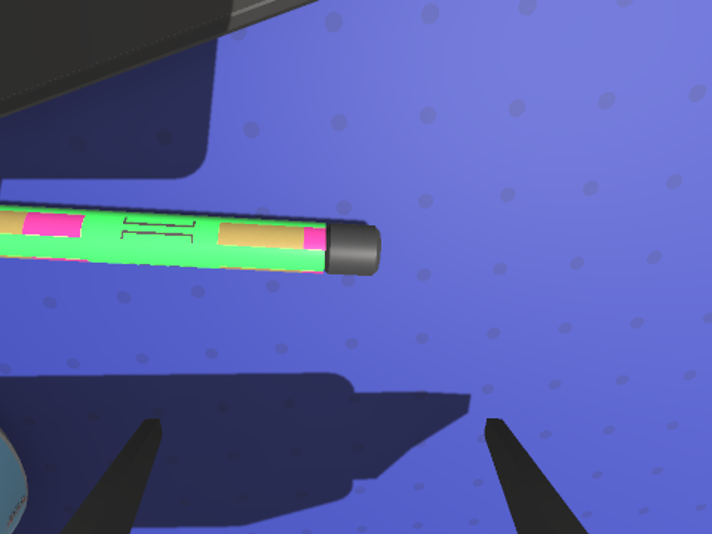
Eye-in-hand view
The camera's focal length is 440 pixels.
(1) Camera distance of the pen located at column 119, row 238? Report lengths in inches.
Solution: ~3.3 in
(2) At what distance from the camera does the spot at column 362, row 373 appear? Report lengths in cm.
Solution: ~11.4 cm
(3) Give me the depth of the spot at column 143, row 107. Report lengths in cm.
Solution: ~8.3 cm
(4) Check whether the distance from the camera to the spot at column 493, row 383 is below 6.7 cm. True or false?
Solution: false
